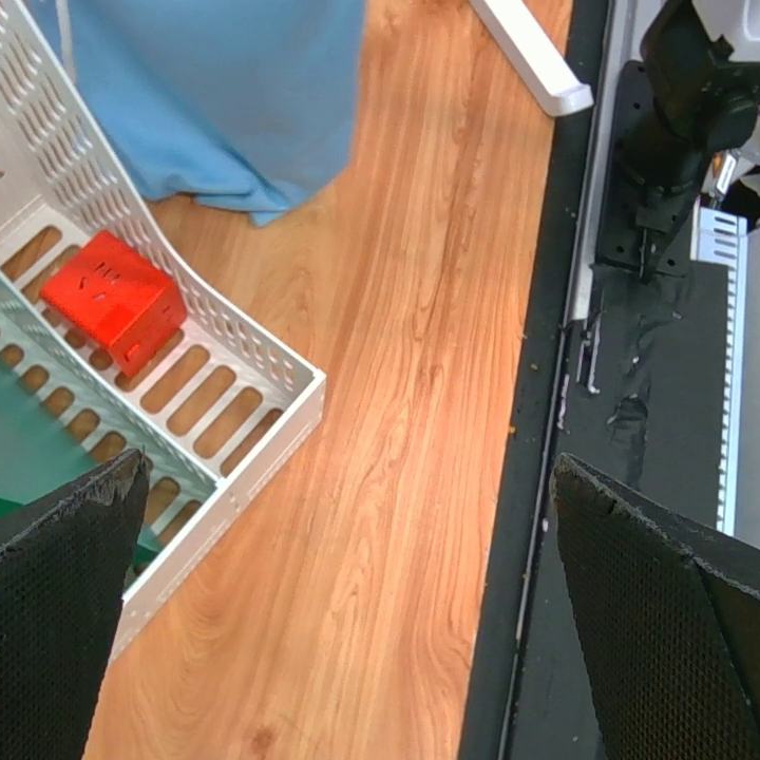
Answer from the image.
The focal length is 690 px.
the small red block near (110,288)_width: 0.076m
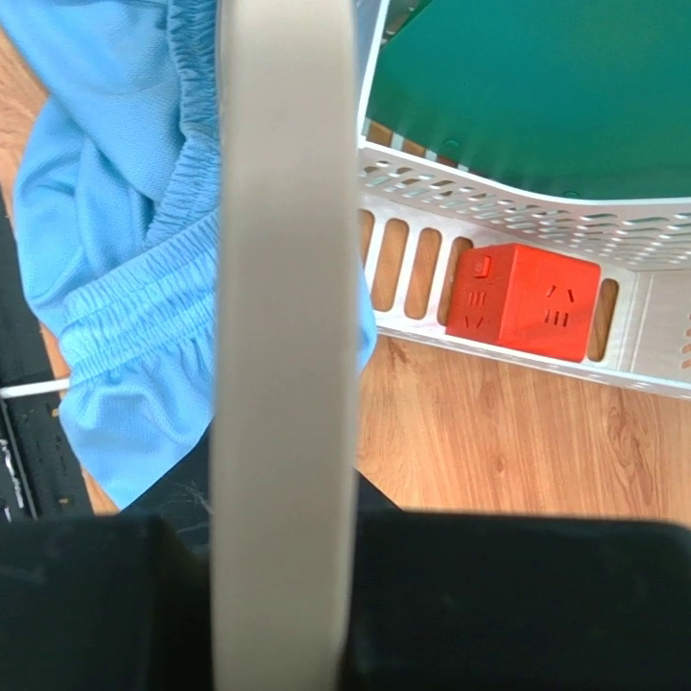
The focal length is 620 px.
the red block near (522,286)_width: 0.057m
